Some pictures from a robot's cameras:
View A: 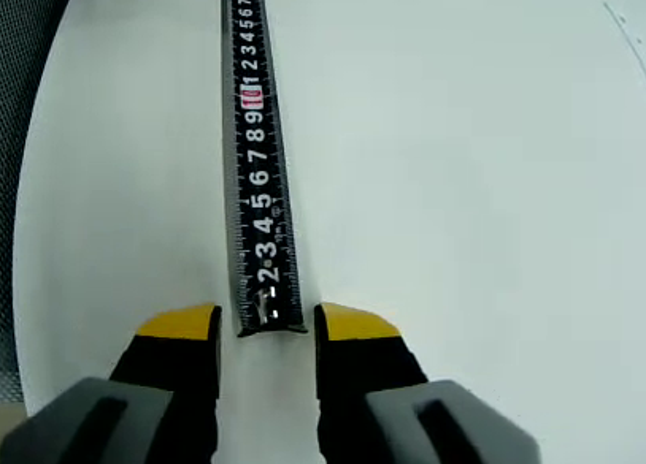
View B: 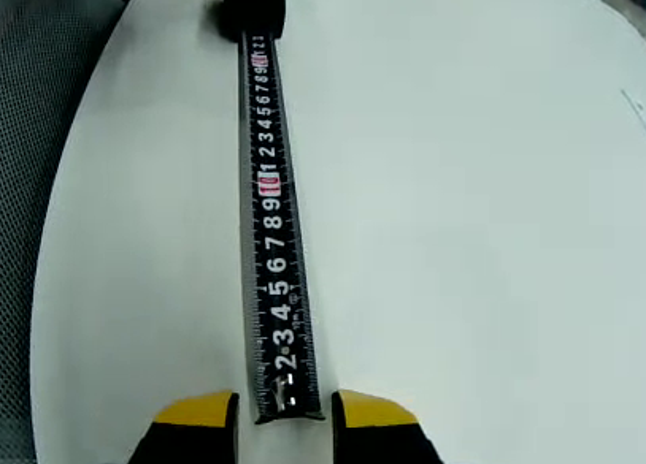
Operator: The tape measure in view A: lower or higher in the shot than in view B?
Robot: Higher.
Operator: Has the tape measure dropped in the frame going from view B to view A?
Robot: No.
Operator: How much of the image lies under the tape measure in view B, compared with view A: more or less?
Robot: Less.
